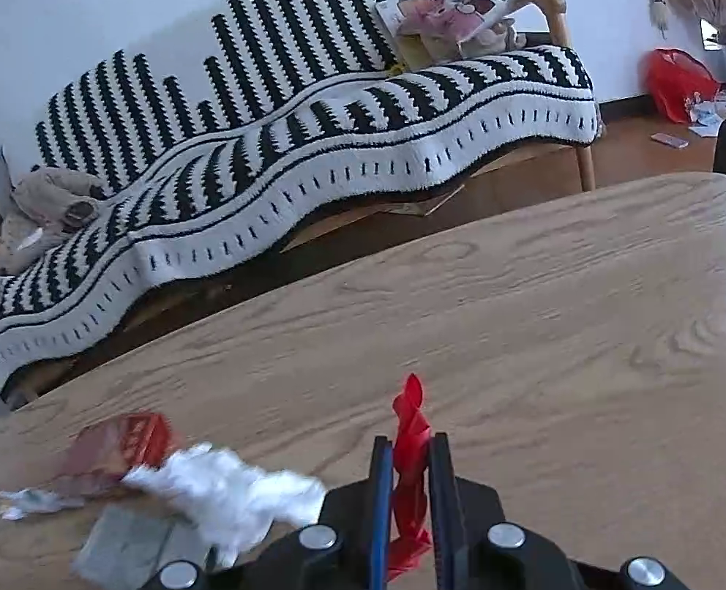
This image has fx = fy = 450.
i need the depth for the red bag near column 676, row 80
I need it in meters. Maybe 1.482 m.
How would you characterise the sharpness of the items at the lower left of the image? The items at the lower left appear somewhat blurred.
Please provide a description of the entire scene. A black gripper holds a twisted red item above a wooden table, with a crumpled white item, a red packet and a grey-green object to the left. Behind the table stands a seat draped with a black and white patterned cover, on which plush toys rest. A red bag and a few small items lie on the floor in the background.
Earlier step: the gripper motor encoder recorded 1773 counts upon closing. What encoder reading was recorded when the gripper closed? 1773 counts
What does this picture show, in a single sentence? The picture shows a black gripper grasping a twisted red item over a wooden table, with a seat covered in a black and white patterned throw behind it.
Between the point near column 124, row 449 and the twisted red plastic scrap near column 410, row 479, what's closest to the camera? Closer: the twisted red plastic scrap
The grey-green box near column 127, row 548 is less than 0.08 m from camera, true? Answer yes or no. No.
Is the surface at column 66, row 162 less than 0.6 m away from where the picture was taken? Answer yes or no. No.
